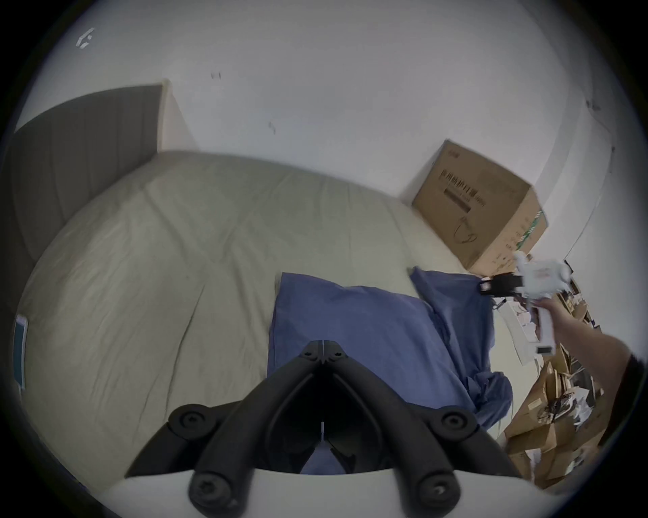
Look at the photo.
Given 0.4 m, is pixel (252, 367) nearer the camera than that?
Yes.
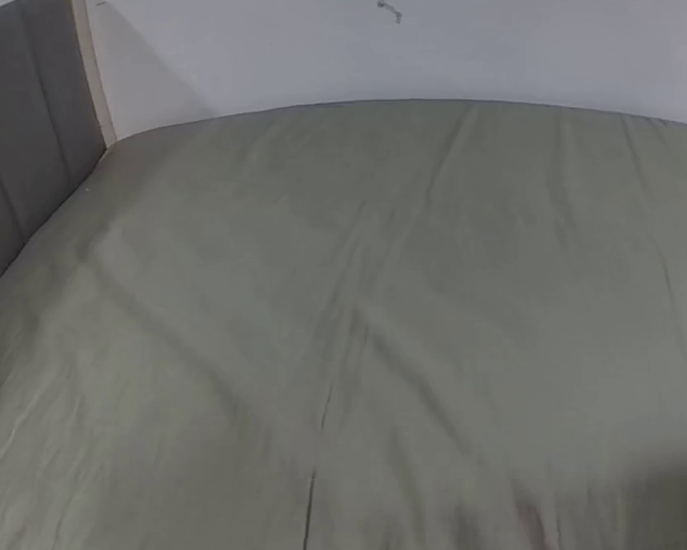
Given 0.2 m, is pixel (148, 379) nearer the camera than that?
No.
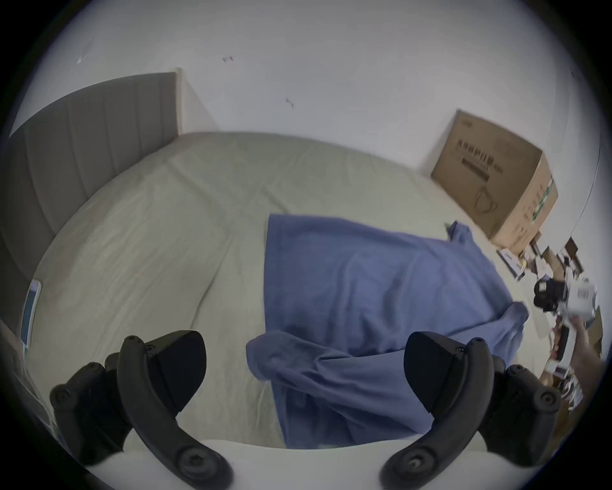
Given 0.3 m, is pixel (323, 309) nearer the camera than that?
Yes.
